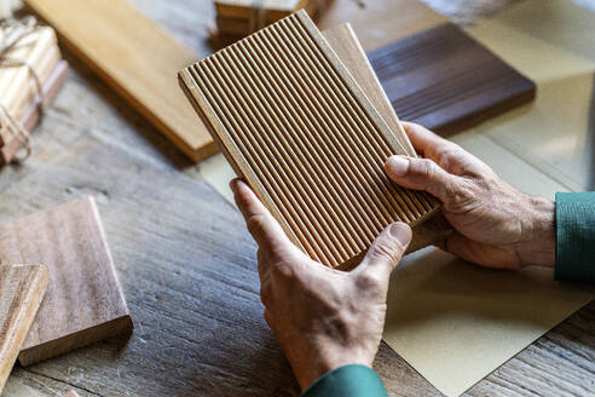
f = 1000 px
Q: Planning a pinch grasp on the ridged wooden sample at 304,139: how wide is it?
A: ~0.089 m
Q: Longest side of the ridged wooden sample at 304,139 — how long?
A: ~0.146 m
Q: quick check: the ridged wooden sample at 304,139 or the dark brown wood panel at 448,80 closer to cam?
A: the ridged wooden sample
